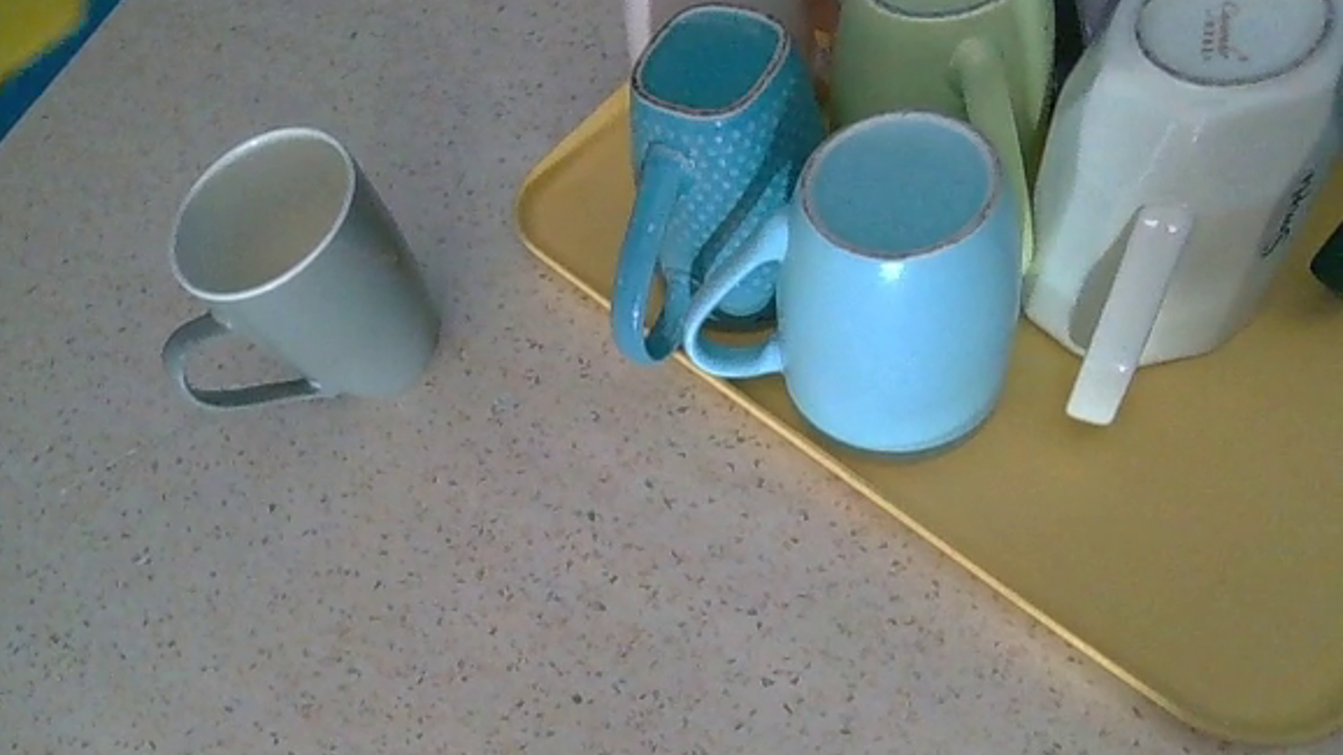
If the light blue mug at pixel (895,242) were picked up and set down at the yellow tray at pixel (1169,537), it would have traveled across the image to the right.
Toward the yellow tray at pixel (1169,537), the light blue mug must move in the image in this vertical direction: down.
